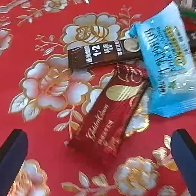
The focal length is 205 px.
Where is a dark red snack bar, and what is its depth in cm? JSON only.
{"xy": [109, 112], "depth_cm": 14.3}
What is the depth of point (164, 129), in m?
0.147
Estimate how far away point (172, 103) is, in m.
0.146
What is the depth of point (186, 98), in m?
0.142
